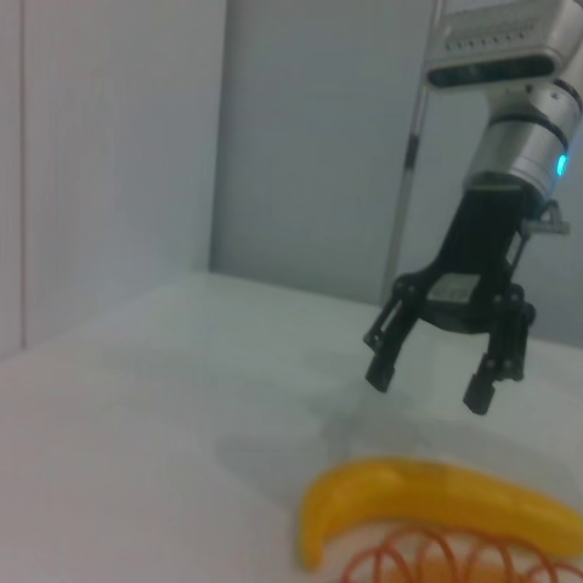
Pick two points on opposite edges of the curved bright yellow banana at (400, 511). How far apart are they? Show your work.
Physical size ~ 17.1 cm
Edge pixels: (300, 516), (561, 504)
Size in pixels = sqrt((561 - 300)**2 + (516 - 504)**2) = 261 px
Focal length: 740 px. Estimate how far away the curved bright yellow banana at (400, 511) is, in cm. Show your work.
Distance = focal length * physical size / size in pixels = 740 * 17.1 / 261 = 48.5 cm
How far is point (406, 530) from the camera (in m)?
0.474
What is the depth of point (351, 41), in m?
0.883
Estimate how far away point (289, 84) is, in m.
0.921
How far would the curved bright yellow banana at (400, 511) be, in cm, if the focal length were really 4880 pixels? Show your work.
Distance = focal length * physical size / size in pixels = 4880 * 17.1 / 261 = 319.7 cm
